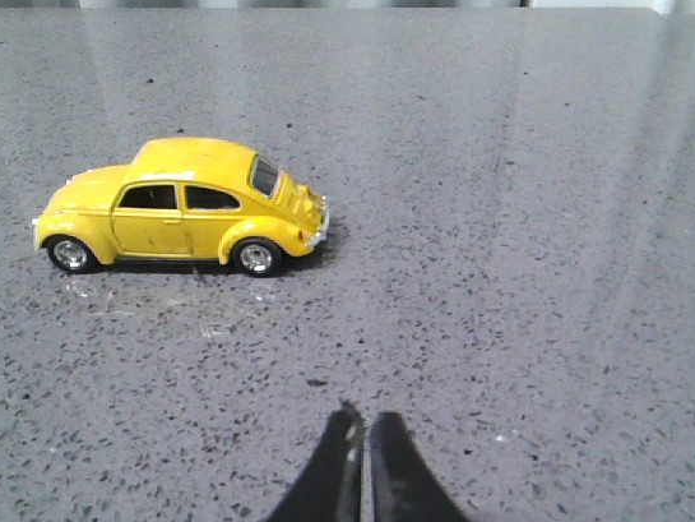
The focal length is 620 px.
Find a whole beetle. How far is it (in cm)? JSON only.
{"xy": [182, 221], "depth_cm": 22.8}
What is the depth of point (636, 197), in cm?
29.3
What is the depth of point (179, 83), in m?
0.420
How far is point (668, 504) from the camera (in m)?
0.159
